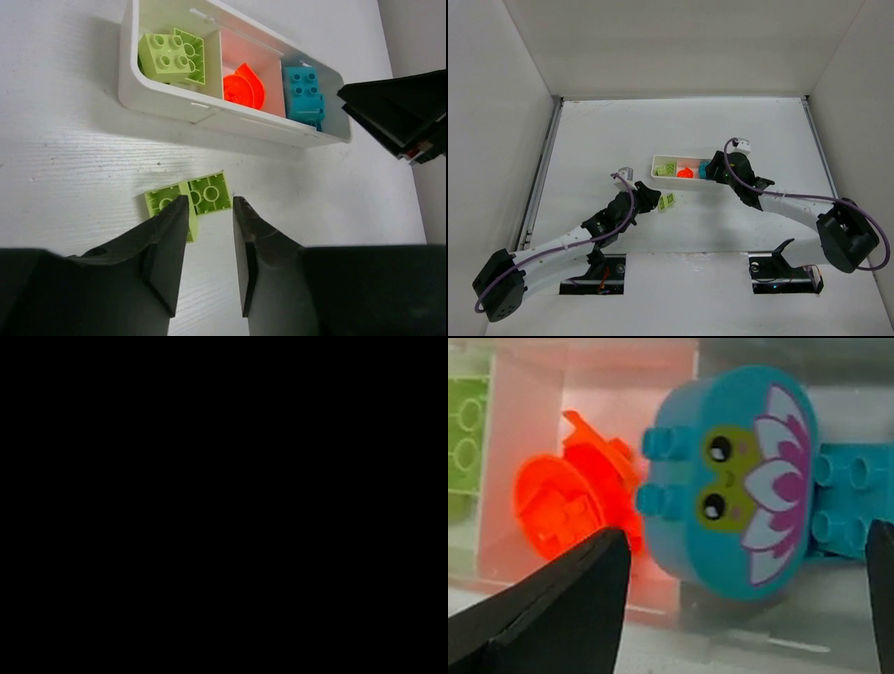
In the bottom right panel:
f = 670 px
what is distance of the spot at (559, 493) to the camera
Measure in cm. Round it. Approximately 25 cm
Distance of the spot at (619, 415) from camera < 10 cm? No
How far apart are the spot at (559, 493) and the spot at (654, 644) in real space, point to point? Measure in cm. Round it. Approximately 9 cm
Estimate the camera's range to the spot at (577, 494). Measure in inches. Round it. Approximately 10 in
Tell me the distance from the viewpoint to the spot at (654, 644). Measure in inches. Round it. Approximately 7 in
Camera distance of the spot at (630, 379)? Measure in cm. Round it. Approximately 26 cm
